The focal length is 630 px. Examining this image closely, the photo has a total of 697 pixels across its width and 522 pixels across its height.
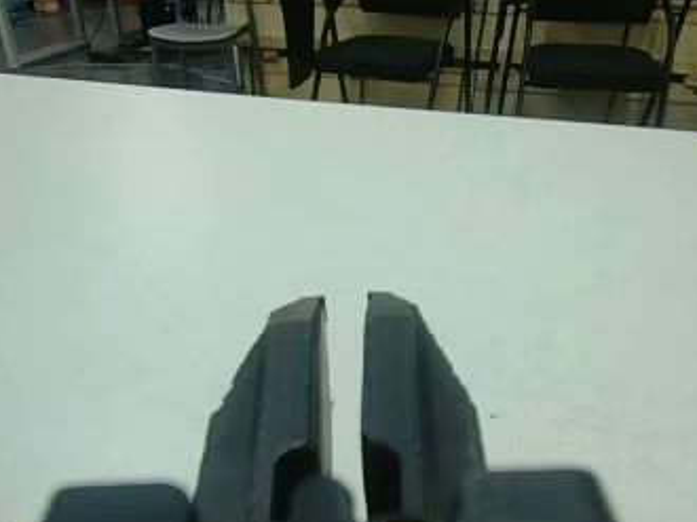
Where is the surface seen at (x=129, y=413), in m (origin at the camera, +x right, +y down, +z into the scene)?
(-0.089, 0.062, 0.249)

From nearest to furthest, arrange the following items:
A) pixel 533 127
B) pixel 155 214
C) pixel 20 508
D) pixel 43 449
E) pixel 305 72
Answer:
pixel 20 508 < pixel 43 449 < pixel 155 214 < pixel 533 127 < pixel 305 72

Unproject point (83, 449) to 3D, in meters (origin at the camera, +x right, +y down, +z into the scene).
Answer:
(-0.102, 0.072, 0.232)

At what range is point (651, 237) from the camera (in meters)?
0.381

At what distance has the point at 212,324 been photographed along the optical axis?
305mm

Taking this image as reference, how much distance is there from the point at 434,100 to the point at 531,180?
85.88 inches

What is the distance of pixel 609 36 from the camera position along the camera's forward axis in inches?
95.68

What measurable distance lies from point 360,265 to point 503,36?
237.0 cm

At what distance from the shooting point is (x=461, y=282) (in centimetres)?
33.8

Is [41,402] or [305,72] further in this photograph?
[305,72]

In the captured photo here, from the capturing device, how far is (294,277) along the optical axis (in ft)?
1.127

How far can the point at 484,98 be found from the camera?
2572 mm

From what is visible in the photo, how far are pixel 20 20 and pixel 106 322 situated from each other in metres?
4.353

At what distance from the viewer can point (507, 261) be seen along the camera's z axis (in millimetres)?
358

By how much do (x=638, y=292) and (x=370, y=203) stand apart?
0.176 metres

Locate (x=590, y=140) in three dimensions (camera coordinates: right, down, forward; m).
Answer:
(0.198, -0.097, 0.531)

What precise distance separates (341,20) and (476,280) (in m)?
2.494

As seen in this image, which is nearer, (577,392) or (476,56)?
(577,392)

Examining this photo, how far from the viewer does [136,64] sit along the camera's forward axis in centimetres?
345.9

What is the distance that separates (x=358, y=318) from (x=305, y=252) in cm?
7.6

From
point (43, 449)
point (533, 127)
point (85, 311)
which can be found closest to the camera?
point (43, 449)

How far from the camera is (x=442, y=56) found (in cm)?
229.4

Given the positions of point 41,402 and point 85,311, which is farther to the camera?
point 85,311
